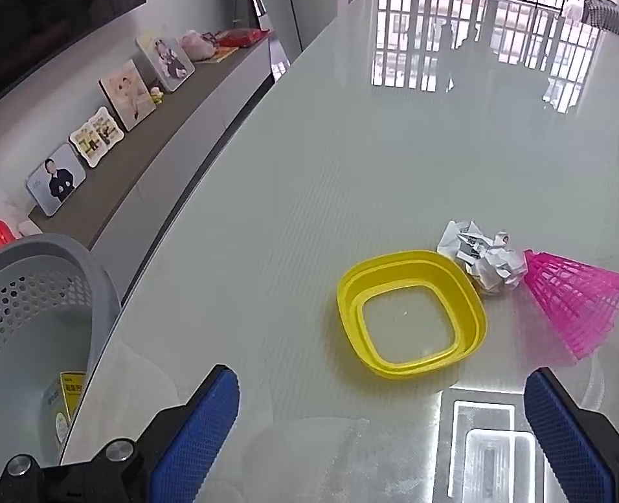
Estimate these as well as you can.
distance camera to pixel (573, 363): 0.180 meters
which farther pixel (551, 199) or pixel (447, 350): pixel (551, 199)
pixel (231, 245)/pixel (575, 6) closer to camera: pixel (231, 245)
